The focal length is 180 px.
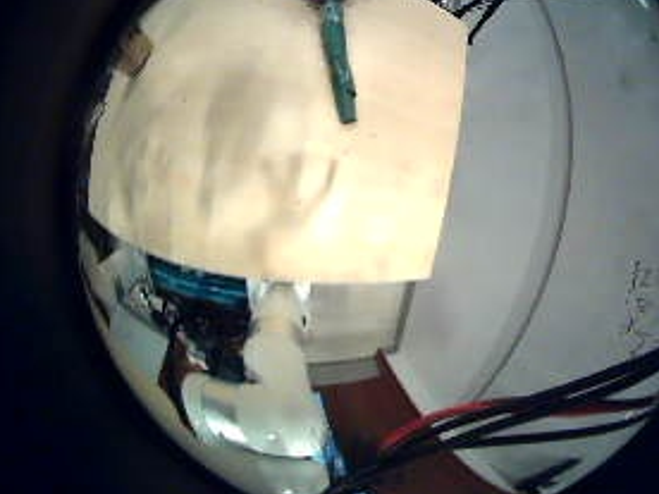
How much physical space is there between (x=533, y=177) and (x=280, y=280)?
2.995ft

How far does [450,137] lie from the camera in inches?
11.36

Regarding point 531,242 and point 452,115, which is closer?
point 452,115

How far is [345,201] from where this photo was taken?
33.0 cm

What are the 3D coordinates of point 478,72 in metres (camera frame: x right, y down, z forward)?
(0.744, -0.952, 0.429)

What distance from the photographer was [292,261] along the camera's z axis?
365mm

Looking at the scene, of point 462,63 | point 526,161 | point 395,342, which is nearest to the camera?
point 462,63

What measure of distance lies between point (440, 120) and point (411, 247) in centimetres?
30.6

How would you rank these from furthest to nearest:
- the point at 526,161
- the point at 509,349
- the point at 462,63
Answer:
the point at 509,349
the point at 526,161
the point at 462,63

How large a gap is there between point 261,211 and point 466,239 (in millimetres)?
912

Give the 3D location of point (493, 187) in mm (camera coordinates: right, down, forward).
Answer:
(725, -242, 547)

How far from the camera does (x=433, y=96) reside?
0.823 feet

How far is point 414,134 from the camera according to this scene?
0.286 m

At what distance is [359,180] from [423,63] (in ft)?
1.033

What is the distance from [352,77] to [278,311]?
0.419 meters

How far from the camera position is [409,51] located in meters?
0.207

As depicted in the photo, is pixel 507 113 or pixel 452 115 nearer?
pixel 452 115

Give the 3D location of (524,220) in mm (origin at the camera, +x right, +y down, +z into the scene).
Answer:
(746, -56, 424)

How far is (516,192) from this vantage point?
43.3 cm

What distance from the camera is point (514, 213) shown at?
462mm

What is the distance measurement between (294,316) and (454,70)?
2.162 feet

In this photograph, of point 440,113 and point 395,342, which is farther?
point 395,342

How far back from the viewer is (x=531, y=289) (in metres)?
0.415
